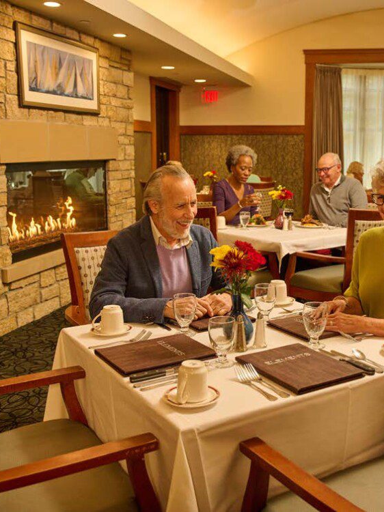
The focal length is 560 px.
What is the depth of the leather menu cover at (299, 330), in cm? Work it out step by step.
Edges: (268, 323), (337, 334)
Actual span ≈ 25.0 cm
Apparent span = sqrt((337 - 268)^2 + (334 - 323)^2) = 70 px
Distance = focal length * actual span / apparent span = 560 * 25.0 / 70 = 200.0 cm
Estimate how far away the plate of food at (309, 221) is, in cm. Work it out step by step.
Edges: (295, 224), (324, 226)
Actual span ≈ 23.6 cm
Apparent span = sqrt((324 - 295)^2 + (226 - 224)^2) = 29 px
Distance = focal length * actual span / apparent span = 560 * 23.6 / 29 = 455.7 cm
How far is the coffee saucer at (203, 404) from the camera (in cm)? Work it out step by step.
Edges: (163, 397), (219, 395)
Actual span ≈ 14.0 cm
Apparent span = sqrt((219 - 163)^2 + (397 - 395)^2) = 56 px
Distance = focal length * actual span / apparent span = 560 * 14.0 / 56 = 140.0 cm
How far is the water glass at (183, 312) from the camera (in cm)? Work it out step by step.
Edges: (184, 292), (184, 333)
Actual span ≈ 13.8 cm
Apparent span = 333 - 292 = 41 px
Distance = focal length * actual span / apparent span = 560 * 13.8 / 41 = 188.5 cm
